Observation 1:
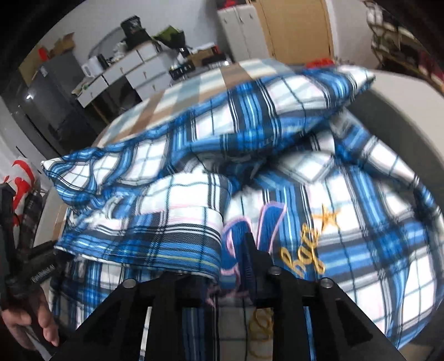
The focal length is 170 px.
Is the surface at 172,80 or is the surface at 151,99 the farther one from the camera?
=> the surface at 172,80
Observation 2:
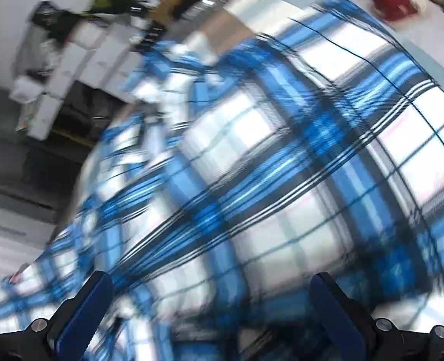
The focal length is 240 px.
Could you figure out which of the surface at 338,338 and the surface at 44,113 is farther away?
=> the surface at 44,113
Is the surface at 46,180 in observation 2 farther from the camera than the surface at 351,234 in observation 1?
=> yep
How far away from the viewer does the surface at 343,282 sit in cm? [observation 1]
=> approx. 9.4 cm
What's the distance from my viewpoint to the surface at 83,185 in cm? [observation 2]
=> approx. 44.4 cm
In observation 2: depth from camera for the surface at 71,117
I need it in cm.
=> approx. 158.9 cm
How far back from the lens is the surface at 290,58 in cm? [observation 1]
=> approx. 131.9 cm
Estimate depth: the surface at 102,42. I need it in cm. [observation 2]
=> approx. 96.3 cm
